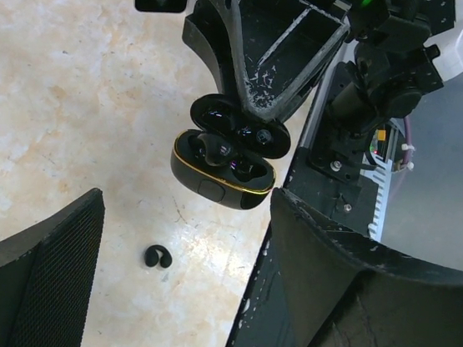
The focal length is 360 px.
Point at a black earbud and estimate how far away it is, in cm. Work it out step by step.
Position in the image: (153, 258)
Endpoints: (144, 255), (171, 257)
Apparent size = sqrt((171 - 144)**2 + (257 - 255)**2) = 27 px
Physical size ~ 2.5 cm
Distance from the camera = focal length * physical size / apparent size = 360 * 2.5 / 27 = 33.3 cm
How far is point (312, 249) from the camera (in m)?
0.100
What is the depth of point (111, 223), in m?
0.354
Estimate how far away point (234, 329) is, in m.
0.341
